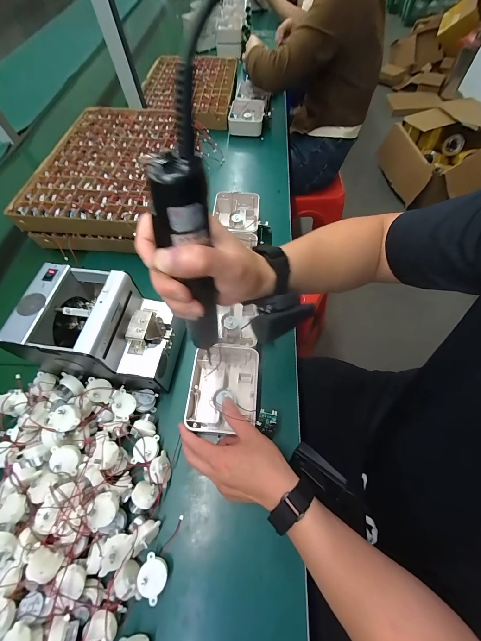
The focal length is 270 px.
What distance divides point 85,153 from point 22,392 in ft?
1.73

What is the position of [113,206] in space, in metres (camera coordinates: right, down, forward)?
(-0.244, -0.220, 0.512)

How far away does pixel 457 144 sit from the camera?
1565 mm

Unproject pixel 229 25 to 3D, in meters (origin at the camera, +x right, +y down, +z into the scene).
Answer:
(-0.042, -1.132, 1.021)

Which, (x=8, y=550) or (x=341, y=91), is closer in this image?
(x=8, y=550)

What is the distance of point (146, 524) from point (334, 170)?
113.6 centimetres

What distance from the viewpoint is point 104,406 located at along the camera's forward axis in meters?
0.38

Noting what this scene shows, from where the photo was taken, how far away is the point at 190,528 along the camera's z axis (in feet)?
1.12

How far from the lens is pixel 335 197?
41.18 inches

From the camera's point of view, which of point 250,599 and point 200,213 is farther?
point 250,599

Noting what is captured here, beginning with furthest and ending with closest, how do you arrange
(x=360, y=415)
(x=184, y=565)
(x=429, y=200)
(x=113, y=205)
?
(x=429, y=200), (x=113, y=205), (x=360, y=415), (x=184, y=565)

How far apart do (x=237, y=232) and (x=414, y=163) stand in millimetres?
1581

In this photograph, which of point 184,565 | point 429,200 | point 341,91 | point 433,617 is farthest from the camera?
point 429,200

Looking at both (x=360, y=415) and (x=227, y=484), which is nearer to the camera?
(x=227, y=484)

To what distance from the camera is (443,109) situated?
1523 mm

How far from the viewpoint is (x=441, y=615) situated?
0.25 m

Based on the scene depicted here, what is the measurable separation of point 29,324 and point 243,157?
683 mm

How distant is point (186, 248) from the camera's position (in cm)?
18.3

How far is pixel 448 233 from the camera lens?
0.26 metres

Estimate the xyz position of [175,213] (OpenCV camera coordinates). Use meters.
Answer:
(-0.042, -0.068, 0.170)

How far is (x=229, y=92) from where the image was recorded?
83.6 cm

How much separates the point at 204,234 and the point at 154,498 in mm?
334

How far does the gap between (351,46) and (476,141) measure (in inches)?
57.22
